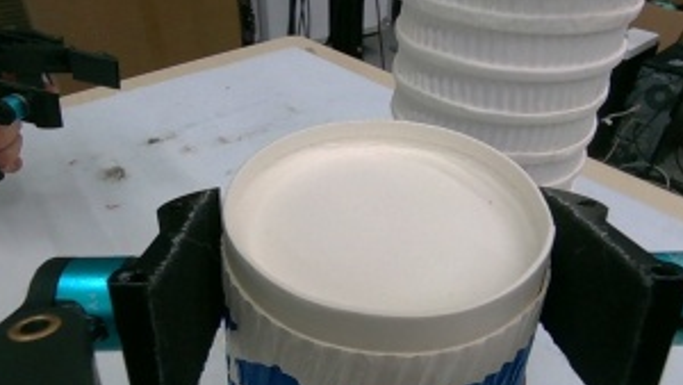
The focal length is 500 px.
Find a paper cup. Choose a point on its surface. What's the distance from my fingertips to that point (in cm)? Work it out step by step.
Where the fingertips would meet: pixel (376, 278), depth ~ 11.2 cm
Paper cup: pixel (388, 222), depth ~ 9.0 cm
Ahead = object depth - fingertip depth = 9.0 - 11.2 = -2.2 cm
Right of the fingertips ~ 0.0 cm
Down from the fingertips ~ -1.2 cm
Total distance = sqrt(ahead**2 + right**2 + down**2) = sqrt((-2.2)**2 + 0.0**2 + (-1.2)**2) = 2.5 cm
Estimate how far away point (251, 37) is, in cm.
215.1
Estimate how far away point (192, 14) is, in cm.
193.5
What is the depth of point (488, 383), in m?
0.081
